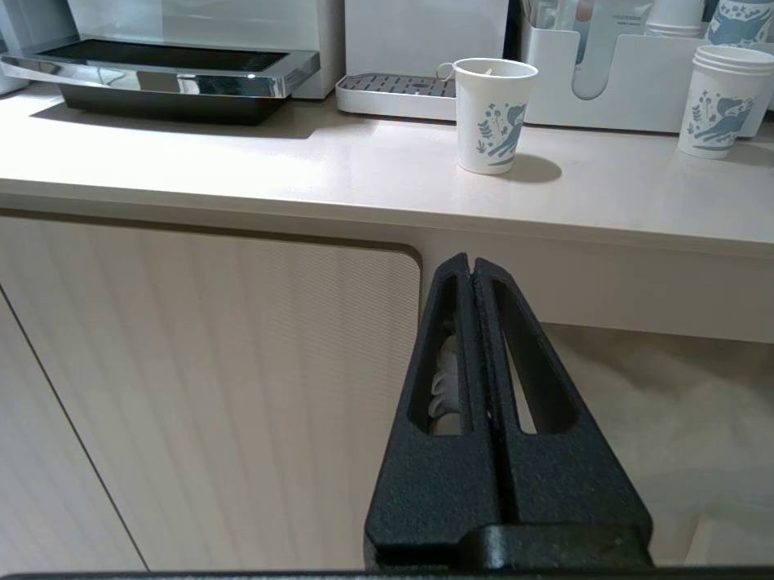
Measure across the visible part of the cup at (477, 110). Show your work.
Real size ≈ 10.5 cm
Endpoints: (463, 167), (490, 59)
Size in the image = √((490 − 463)² + (167 − 59)²) = 111 px
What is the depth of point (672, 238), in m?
0.427
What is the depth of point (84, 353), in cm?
55.8
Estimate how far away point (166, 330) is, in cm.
52.7
